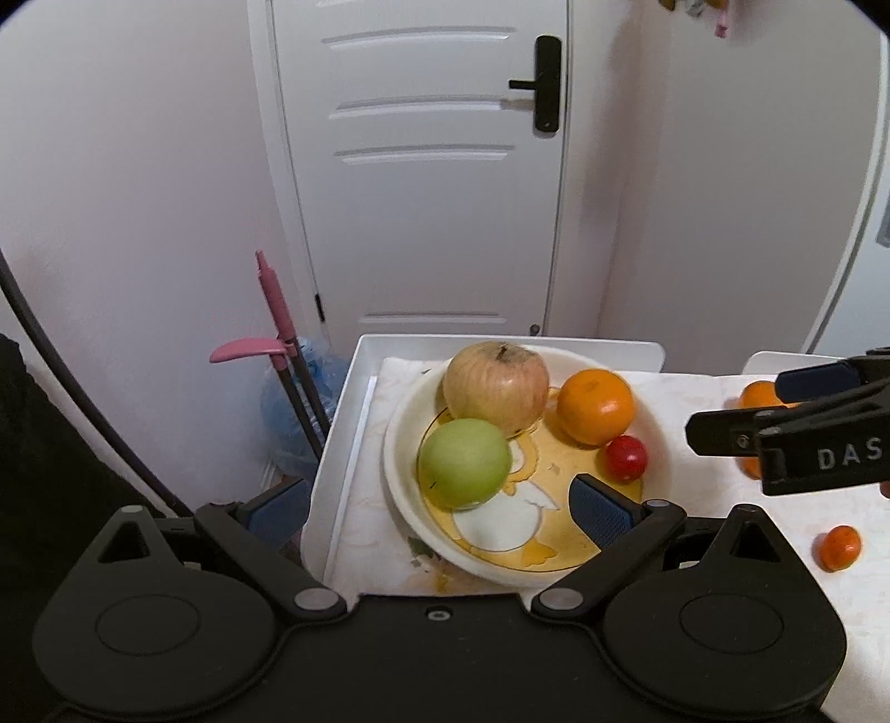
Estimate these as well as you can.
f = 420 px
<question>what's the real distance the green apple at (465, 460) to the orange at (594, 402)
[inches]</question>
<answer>4.1 in</answer>
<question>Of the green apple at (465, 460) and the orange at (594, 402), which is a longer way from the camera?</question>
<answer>the orange</answer>
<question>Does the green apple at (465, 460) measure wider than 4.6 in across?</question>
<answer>no</answer>
